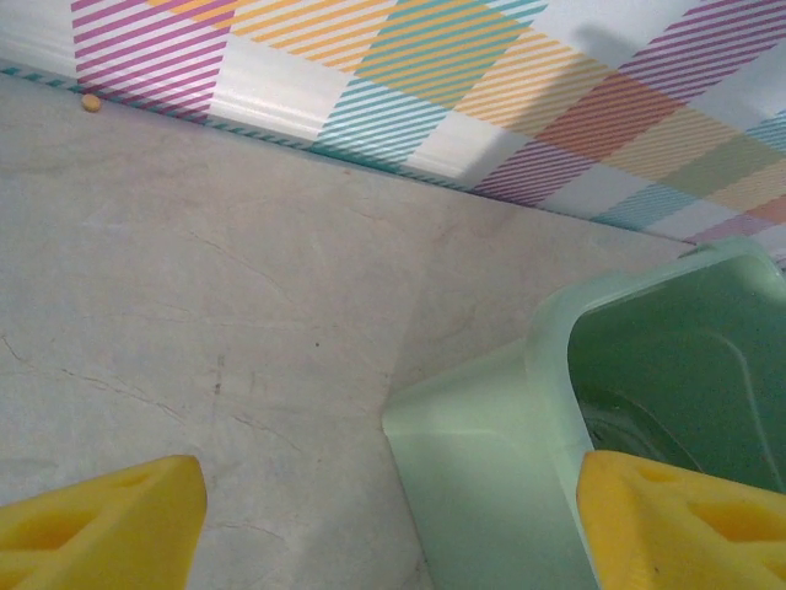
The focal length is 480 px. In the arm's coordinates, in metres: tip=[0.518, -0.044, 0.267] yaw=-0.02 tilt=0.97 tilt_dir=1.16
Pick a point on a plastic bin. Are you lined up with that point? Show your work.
Plastic bin: pixel (667, 355)
Where the gripper would land, going straight down: (192, 497)
Offset right in the image ≈ 0.336 m
Offset up in the image ≈ 0.107 m
Image right, in the arm's axes = (cos(yaw), sin(yaw)) = (cos(-0.02), sin(-0.02)) = (1.000, -0.020)
Image up, in the arm's axes = (-sin(yaw), cos(yaw)) = (0.020, 1.000)
Move = offset right · image right + offset up · image up = 0.336 · (1.000, -0.020) + 0.107 · (0.020, 1.000) = (0.338, 0.100) m
New position = tip + move = (0.518, -0.044) + (0.338, 0.100) = (0.856, 0.056) m
Distance to move = √(0.338² + 0.100²) = 0.352 m
Lined up (within 0.02 m)? 0.352 ≥ 0.02, so no
